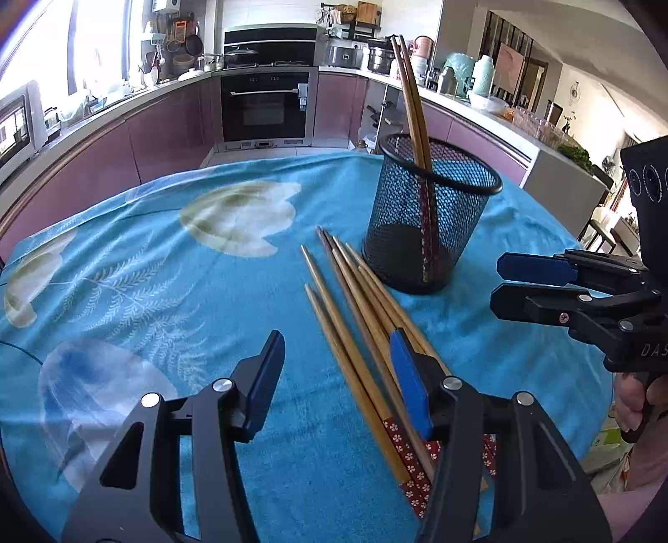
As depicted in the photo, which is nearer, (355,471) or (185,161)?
(355,471)

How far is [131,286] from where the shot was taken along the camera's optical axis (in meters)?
0.16

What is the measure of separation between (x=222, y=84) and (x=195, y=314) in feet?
7.51

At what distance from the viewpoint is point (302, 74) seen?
1.67 m

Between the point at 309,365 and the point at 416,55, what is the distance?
6.240ft

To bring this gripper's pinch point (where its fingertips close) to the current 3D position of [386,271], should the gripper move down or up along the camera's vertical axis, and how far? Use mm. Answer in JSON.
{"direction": "up", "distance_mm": 34}

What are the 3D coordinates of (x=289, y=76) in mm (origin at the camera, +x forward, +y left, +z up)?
(1669, 392, 1602)

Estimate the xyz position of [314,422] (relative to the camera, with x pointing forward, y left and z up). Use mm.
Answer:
(122, 12, -83)

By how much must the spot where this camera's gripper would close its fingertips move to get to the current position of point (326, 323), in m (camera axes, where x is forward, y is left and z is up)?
(0.036, 0.007, 0.000)

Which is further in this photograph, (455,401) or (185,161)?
(185,161)

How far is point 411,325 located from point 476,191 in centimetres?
9.7

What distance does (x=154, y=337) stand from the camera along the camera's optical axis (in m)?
0.14

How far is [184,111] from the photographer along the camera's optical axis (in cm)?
119.2

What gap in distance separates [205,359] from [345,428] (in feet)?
0.30

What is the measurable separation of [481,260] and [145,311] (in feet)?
0.98

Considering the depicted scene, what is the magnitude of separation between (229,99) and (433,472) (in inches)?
95.71

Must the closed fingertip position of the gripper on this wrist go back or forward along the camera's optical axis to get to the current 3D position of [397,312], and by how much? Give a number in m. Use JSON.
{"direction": "forward", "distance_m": 0.045}

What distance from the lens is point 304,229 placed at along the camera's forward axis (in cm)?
23.2

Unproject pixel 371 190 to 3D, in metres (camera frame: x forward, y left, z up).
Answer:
(0.291, -0.041, 0.093)

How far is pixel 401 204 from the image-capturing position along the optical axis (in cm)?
15.4

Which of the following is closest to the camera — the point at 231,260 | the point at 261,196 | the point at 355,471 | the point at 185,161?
the point at 355,471

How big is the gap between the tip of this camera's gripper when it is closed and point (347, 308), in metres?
0.05

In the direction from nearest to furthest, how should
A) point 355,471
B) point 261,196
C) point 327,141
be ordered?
1. point 355,471
2. point 261,196
3. point 327,141

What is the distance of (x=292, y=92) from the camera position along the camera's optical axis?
1783 mm

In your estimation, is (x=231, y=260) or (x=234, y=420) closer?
(x=234, y=420)

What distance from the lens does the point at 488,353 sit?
0.520 ft

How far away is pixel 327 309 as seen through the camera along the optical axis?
0.17m
